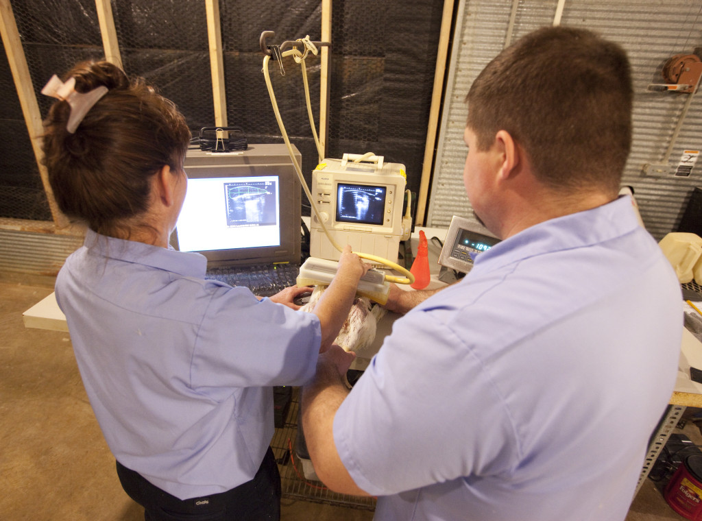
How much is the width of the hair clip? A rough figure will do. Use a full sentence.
The hair clip is roughly 9 centimetres across.

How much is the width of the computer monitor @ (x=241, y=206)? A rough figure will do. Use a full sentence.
The computer monitor @ (x=241, y=206) is roughly 41 centimetres across.

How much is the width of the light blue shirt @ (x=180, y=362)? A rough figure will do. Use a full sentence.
The light blue shirt @ (x=180, y=362) is roughly 50 centimetres across.

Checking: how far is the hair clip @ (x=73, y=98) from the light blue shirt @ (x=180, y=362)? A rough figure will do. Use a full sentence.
From the hair clip @ (x=73, y=98) to the light blue shirt @ (x=180, y=362) it is 48 centimetres.

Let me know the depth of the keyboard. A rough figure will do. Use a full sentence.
The camera is separated from the keyboard by 155 centimetres.

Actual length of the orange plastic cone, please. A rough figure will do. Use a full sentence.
The longest side of the orange plastic cone is approximately 19 centimetres.

